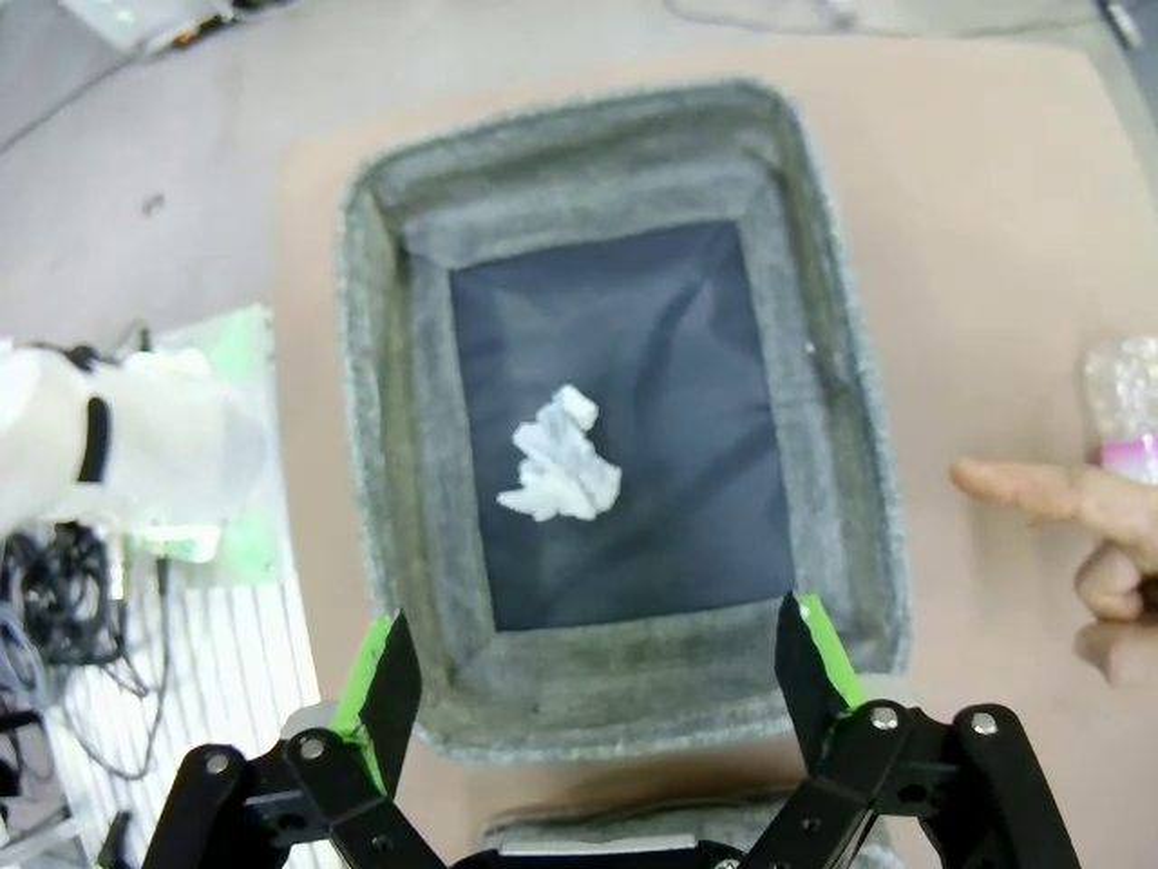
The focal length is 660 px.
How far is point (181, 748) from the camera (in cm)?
52.8
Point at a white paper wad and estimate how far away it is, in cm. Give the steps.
Pixel: (563, 458)
Edge pixels: (551, 519), (583, 394)
Span in the image = √((583 − 551)² + (519 − 394)²) = 129 px
Physical span ≈ 6.6 cm
Distance = focal length × physical span ÷ span in the image = 660 × 6.6 ÷ 129 = 33.8 cm
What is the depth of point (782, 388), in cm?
32.9
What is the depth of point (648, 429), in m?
0.34
